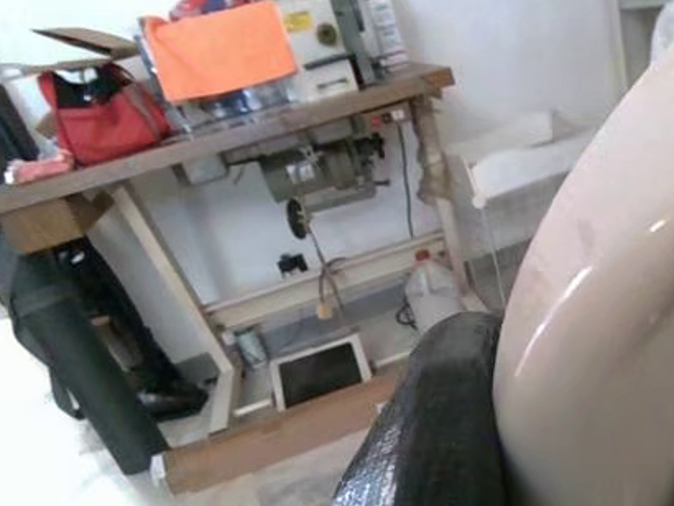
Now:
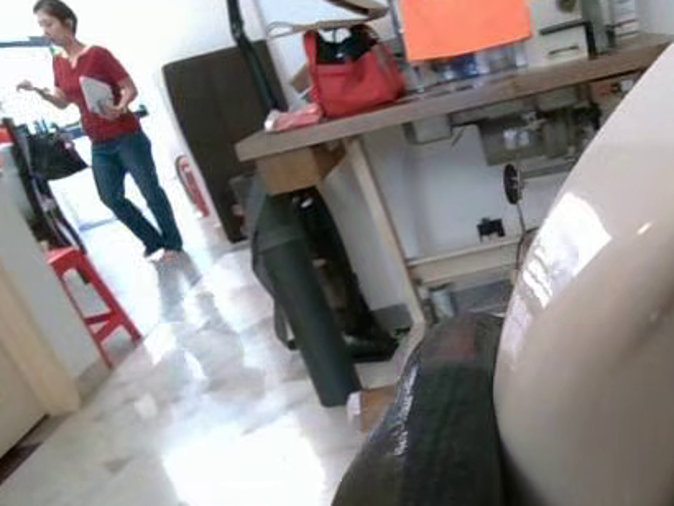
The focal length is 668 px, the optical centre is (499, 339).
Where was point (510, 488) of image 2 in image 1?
on the gripper
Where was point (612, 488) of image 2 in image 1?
on the gripper
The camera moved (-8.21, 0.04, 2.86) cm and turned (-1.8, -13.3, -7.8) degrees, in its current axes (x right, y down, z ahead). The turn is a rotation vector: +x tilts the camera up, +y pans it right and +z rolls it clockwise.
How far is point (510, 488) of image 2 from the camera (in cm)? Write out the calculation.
In image 1: it moves with the camera, so can't triangulate
Depth ~ 7.0 cm
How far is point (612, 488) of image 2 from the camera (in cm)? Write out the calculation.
In image 1: it moves with the camera, so can't triangulate
Depth ~ 6.5 cm
